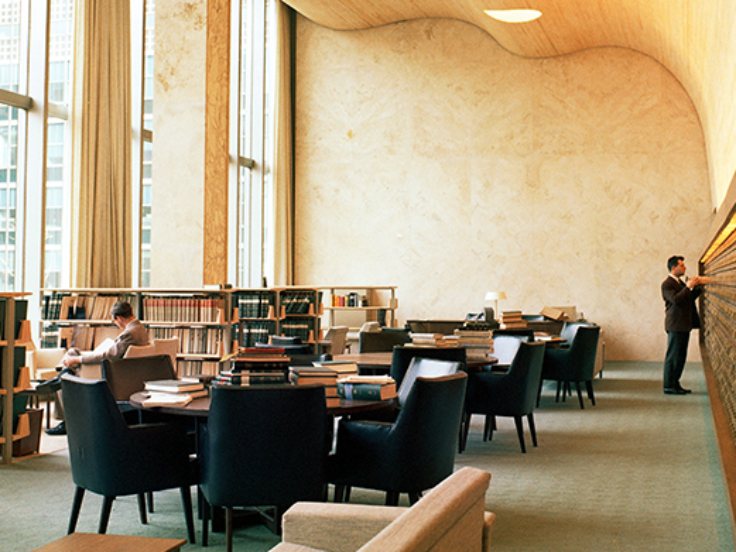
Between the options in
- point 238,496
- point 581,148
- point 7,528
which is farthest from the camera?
point 581,148

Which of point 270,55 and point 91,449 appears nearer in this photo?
point 91,449

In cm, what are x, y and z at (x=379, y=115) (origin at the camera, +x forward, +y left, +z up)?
(1454, -21, 295)

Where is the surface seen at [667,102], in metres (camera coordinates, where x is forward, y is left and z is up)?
(12.93, -4.88, 2.83)

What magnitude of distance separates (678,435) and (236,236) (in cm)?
838

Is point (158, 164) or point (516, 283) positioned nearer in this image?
point (158, 164)

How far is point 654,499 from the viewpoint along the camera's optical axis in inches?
186

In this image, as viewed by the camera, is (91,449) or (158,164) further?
(158,164)

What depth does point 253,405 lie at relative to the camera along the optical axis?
3.41m

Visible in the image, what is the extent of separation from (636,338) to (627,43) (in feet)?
15.8

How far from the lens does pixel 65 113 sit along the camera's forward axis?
934 centimetres

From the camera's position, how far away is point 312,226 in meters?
14.9

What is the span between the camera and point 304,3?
1362 cm

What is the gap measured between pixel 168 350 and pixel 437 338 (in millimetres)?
2853

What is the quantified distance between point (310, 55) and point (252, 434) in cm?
1257

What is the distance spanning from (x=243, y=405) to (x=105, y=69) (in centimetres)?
736

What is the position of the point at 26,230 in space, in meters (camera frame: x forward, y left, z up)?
(8.97, 3.86, 0.51)

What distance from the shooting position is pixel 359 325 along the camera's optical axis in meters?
13.9

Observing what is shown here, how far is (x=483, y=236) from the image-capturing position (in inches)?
548

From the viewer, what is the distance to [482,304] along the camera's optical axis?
14.0 meters

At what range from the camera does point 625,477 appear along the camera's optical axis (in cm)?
527

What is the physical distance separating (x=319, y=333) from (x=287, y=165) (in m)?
4.83

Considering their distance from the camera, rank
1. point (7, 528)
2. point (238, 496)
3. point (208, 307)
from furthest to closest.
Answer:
point (208, 307) > point (7, 528) > point (238, 496)
